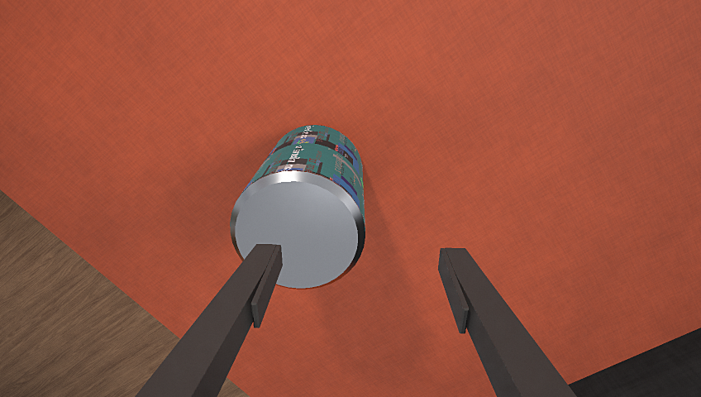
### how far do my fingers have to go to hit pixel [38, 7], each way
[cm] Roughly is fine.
22 cm to the left, 10 cm up and 15 cm forward from the fingertips.

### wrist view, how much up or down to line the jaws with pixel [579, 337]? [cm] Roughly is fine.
Offset is 19 cm down.

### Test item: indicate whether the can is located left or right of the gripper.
That's left.

